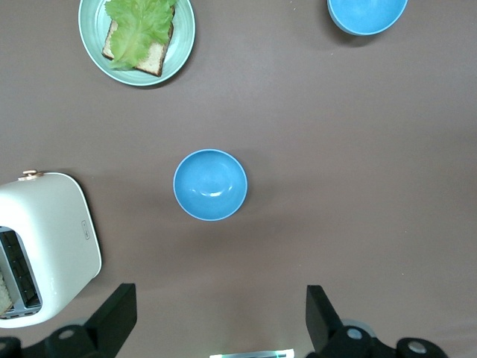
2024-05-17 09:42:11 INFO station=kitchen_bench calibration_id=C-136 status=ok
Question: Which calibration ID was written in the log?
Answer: C-136

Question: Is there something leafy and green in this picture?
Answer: Yes, there is.

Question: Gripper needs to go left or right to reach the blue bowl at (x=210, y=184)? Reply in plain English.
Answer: Left, no doubt.

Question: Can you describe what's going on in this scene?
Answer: A plain grayish-brown surface is seen from above, with two blue bowls, a white toaster and a plate of bread topped with lettuce. Two dark gripper fingers reach in from the bottom edge, and nothing is held between them.

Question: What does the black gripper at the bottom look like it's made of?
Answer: It looks like it's made of black plastic or coated metal.

